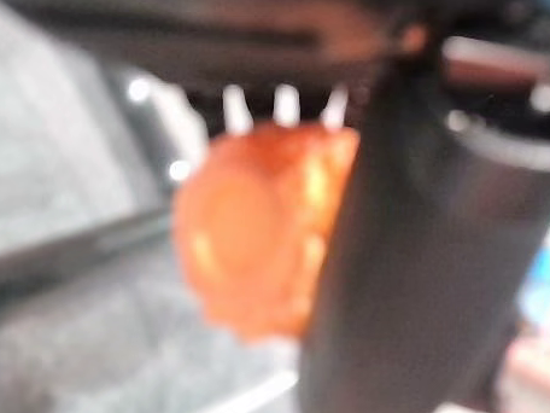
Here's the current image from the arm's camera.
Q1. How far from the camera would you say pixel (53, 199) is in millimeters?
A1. 566 mm

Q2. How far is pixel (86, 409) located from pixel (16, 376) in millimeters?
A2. 102 mm

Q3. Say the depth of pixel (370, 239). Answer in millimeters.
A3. 65 mm

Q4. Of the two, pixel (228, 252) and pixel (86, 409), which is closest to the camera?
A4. pixel (228, 252)

